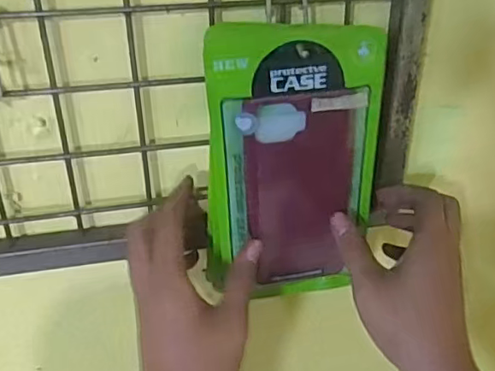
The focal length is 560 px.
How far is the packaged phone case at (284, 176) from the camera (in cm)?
38.5
